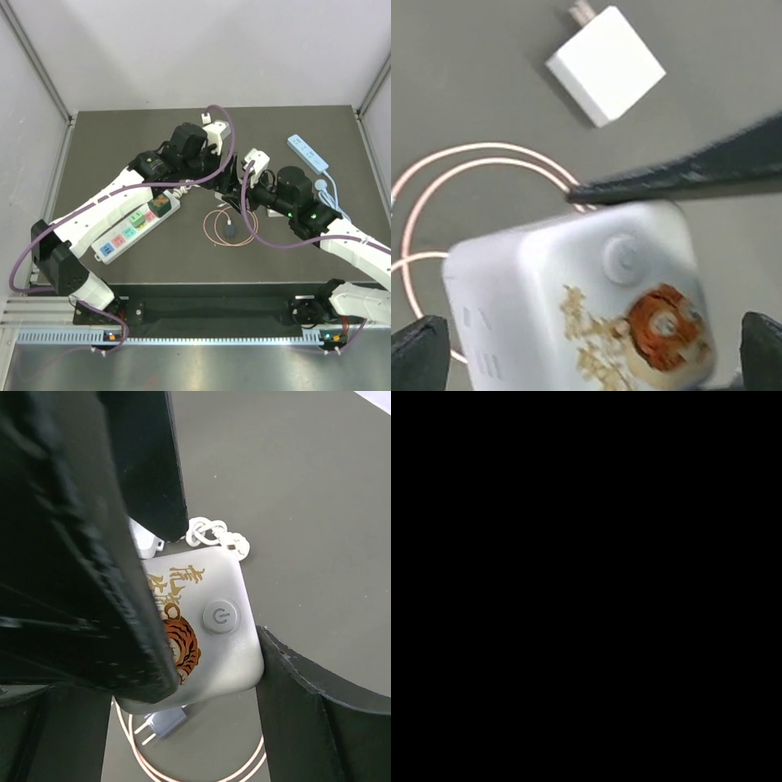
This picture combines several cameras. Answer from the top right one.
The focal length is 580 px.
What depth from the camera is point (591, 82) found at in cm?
38.1

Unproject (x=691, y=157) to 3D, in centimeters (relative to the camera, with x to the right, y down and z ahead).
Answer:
(2.8, -1.0, 15.4)

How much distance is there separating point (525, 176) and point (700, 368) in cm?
24.8

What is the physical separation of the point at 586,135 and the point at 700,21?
130 mm

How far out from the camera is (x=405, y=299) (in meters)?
0.353

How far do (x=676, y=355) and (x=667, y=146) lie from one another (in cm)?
28.8

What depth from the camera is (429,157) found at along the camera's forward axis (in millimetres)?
366

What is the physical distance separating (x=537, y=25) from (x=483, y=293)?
0.934 ft

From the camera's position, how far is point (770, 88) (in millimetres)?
467

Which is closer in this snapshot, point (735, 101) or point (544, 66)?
point (544, 66)

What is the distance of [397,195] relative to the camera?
0.358 metres

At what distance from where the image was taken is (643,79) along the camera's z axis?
15.47 inches

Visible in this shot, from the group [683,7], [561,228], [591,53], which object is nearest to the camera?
[561,228]

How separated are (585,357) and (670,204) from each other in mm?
51

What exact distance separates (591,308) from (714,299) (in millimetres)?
311

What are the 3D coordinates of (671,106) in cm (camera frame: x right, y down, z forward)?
(6.2, -6.4, 43.4)

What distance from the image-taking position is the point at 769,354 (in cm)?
11.9

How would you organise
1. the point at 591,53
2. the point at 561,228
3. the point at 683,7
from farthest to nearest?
the point at 683,7 → the point at 591,53 → the point at 561,228

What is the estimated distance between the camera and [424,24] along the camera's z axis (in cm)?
37.5

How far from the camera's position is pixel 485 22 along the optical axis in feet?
1.276

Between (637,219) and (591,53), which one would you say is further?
(591,53)

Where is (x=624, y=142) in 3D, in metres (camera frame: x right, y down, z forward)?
(0.027, -0.037, 0.418)

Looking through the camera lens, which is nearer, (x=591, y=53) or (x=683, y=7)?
(x=591, y=53)
